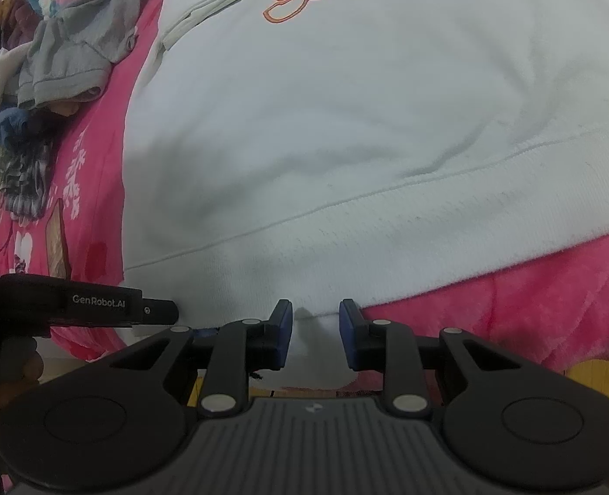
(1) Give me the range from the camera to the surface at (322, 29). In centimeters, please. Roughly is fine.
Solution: 21 cm.
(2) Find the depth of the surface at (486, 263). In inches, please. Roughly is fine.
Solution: 6 in.
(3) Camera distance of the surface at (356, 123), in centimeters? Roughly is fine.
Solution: 19 cm.
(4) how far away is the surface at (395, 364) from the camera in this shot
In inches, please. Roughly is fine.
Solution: 3 in.
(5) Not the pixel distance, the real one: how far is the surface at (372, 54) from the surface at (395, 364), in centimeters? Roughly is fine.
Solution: 20 cm.
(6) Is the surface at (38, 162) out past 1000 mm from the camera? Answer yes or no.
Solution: No.
